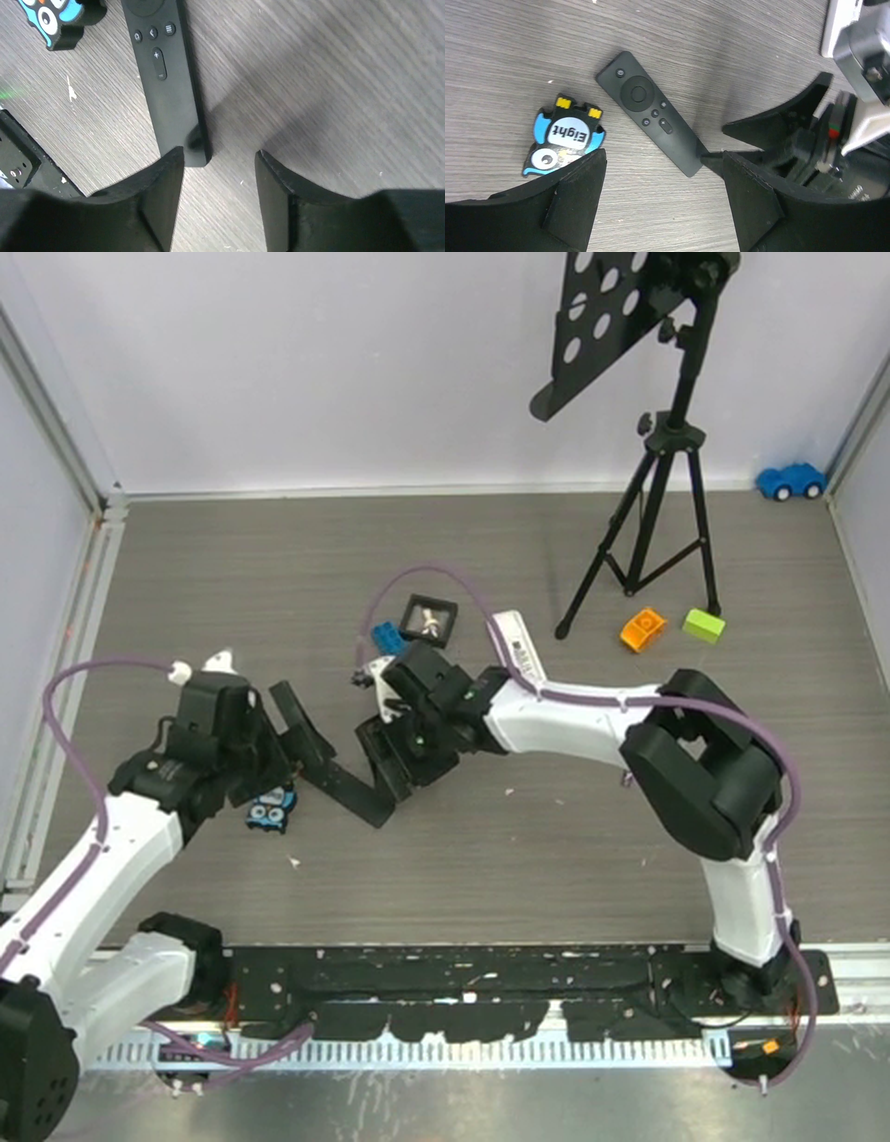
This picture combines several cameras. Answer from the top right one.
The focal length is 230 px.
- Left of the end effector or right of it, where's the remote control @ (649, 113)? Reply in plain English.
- It's left for the remote control @ (649, 113).
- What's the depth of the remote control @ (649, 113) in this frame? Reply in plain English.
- 8.0 inches or so.
